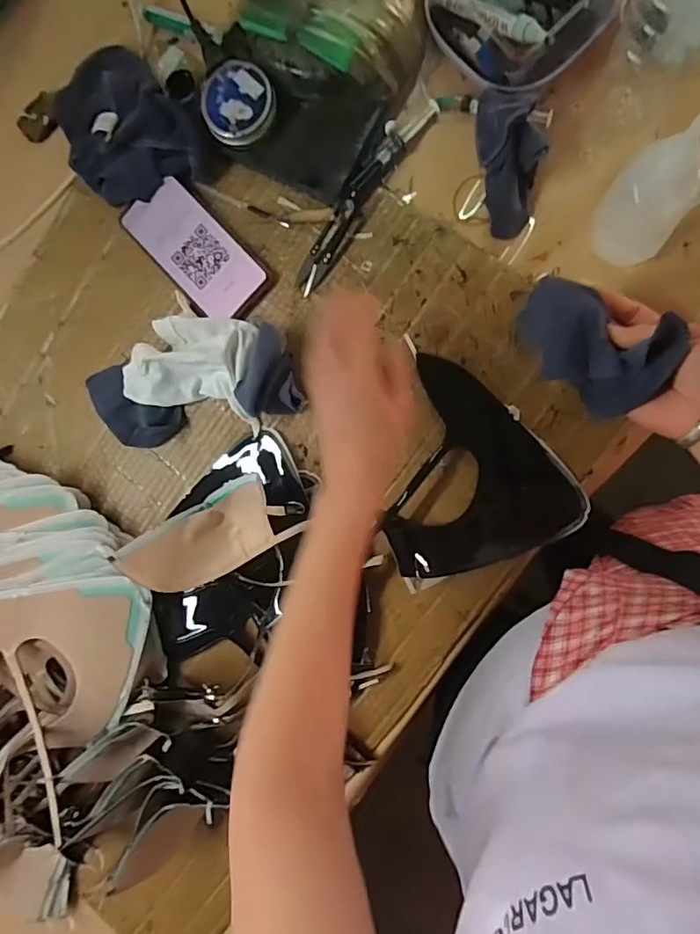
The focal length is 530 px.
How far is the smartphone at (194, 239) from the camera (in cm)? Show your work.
Edge pixels: (134, 202), (241, 313)
Real size across the view ~ 15.4 cm
Size in the image = sqrt((241 - 134)**2 + (313 - 202)**2) = 154 px
Depth = focal length * real size / size in the image = 530 * 15.4 / 154 = 53.0 cm
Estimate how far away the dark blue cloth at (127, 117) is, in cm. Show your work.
Edge pixels: (100, 48), (149, 200)
Real size across the view ~ 15.8 cm
Size in the image = sqrt((149 - 100)**2 + (200 - 48)**2) = 160 px
Depth = focal length * real size / size in the image = 530 * 15.8 / 160 = 52.3 cm
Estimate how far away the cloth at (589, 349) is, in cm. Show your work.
Edge pixels: (516, 321), (678, 371)
Real size across the view ~ 12.9 cm
Size in the image = sqrt((678 - 516)**2 + (371 - 321)**2) = 170 px
Depth = focal length * real size / size in the image = 530 * 12.9 / 170 = 40.2 cm
